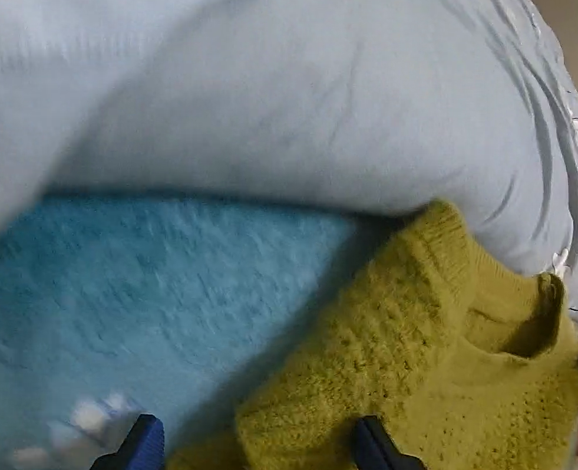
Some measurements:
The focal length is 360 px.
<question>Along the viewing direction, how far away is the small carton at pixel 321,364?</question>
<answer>No small carton visible.</answer>
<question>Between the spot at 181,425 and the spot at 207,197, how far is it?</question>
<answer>Around 79 mm.</answer>
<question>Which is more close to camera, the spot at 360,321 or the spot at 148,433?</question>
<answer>The spot at 148,433.</answer>
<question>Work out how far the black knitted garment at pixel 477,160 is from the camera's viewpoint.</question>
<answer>Not in the image.</answer>
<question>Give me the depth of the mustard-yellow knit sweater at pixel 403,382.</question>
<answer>Around 115 mm.</answer>
